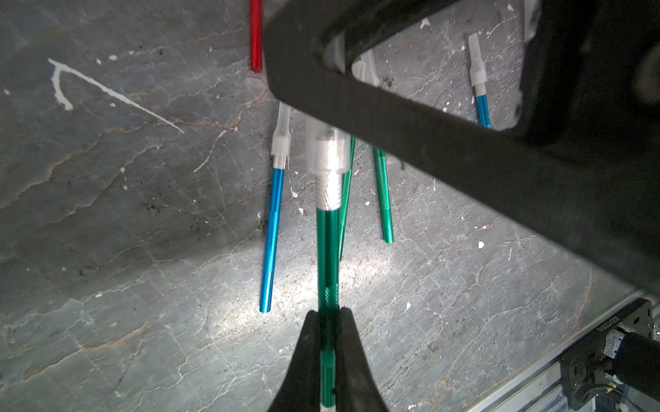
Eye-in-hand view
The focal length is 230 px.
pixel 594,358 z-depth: 29.6 cm
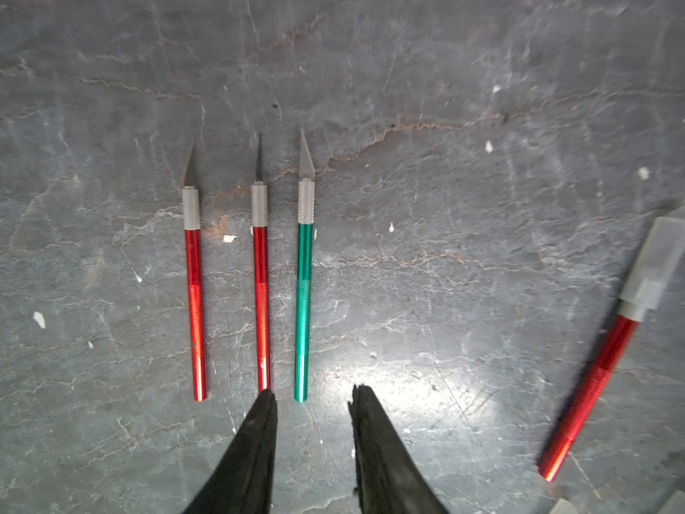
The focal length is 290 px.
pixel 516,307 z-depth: 16.1 cm
